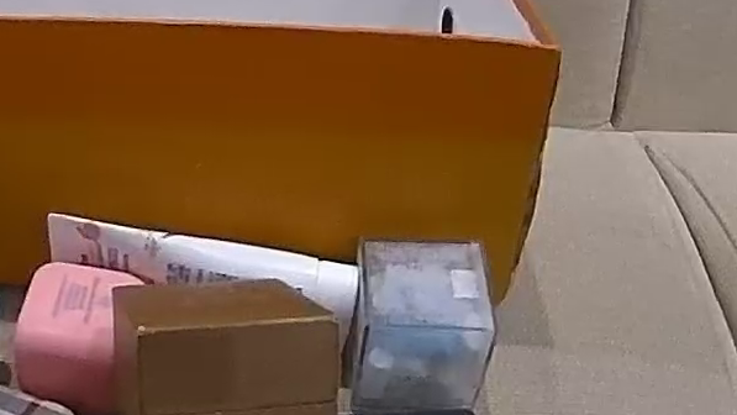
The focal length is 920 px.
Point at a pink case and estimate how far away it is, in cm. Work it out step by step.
Pixel: (66, 350)
Endpoints: (55, 400), (93, 267)
Span in the image = √((93 - 55)² + (400 - 267)²) = 138 px
Physical span ≈ 4.8 cm
Depth = focal length · physical span / span in the image = 920 · 4.8 / 138 = 32.0 cm
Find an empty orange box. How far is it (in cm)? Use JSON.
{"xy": [158, 146], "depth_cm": 31.7}
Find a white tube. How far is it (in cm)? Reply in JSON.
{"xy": [214, 257], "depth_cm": 31.9}
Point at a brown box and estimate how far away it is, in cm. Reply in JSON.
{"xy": [232, 393], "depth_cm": 25.2}
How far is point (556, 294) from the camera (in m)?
0.389
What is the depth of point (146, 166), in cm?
32.2
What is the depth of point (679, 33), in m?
0.523
